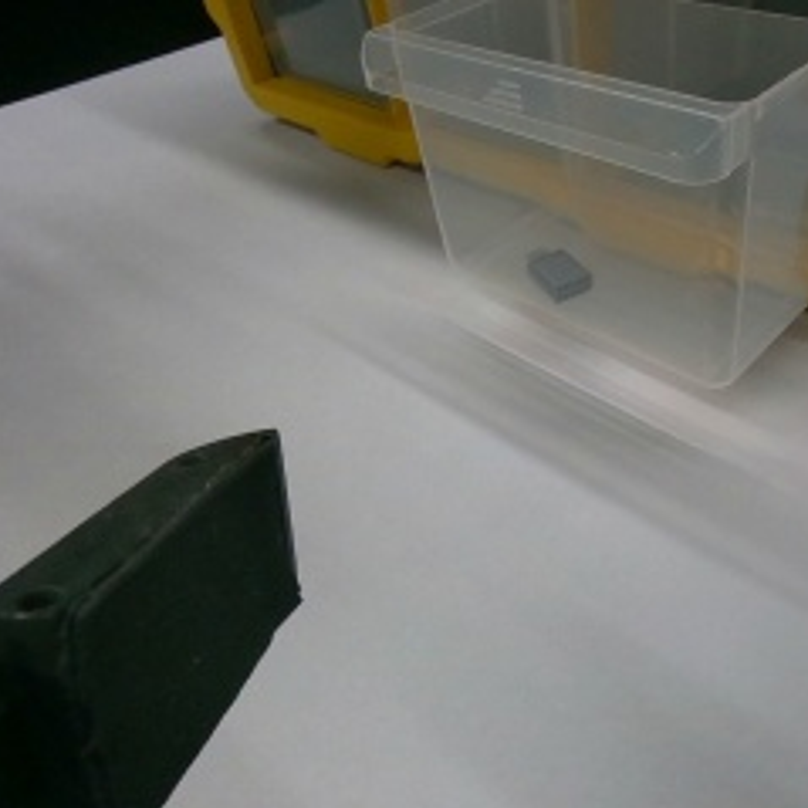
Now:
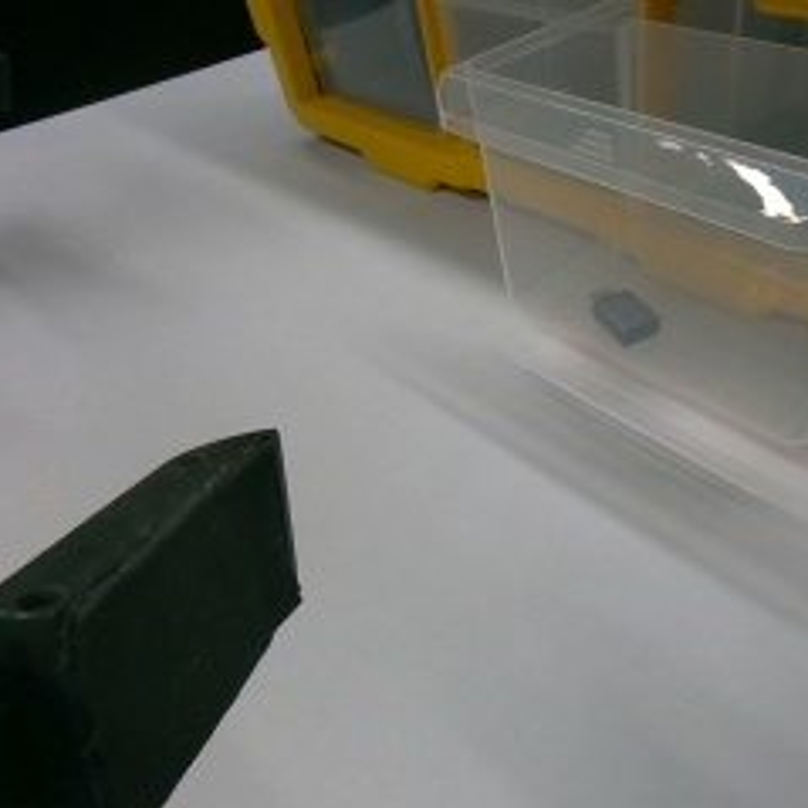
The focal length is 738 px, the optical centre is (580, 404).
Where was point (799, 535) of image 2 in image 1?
[723, 476]
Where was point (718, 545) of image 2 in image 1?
[645, 488]
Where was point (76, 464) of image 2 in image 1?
[24, 432]
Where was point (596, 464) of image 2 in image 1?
[532, 417]
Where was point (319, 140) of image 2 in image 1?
[275, 121]
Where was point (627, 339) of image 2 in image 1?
[560, 295]
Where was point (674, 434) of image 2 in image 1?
[609, 387]
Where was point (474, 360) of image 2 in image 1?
[419, 324]
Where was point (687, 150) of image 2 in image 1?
[588, 94]
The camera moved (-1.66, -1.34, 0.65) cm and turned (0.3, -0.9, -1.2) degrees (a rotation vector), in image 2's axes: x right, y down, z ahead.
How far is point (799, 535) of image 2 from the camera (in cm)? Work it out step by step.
Match in image 1: (723, 476)
Lens distortion: small
Corrected for the turn = (723, 476) rotated by (-0.3, 0.9, 1.2) degrees = (734, 483)
Shift in x = 734 - 799 = -65 px
Pixels from centre = 734 - 580 = 154 px
Depth = (focal length * move right - pixels from centre * move ahead) / shift = (738 * (-1.66) - 154 * 0.65) / (-65) = (-1225.08 - 100.1) / (-65) = -1325.18 / (-65) = 20.4 cm
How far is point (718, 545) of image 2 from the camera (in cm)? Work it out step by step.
Match in image 1: (645, 488)
Lens distortion: small
Corrected for the turn = (645, 488) rotated by (-0.3, 0.9, 1.2) degrees = (655, 494)
Shift in x = 655 - 718 = -63 px
Pixels from centre = 655 - 580 = 75 px
Depth = (focal length * move right - pixels from centre * move ahead) / shift = (738 * (-1.66) - 75 * 0.65) / (-63) = (-1225.08 - 48.75) / (-63) = -1273.83 / (-63) = 20.2 cm
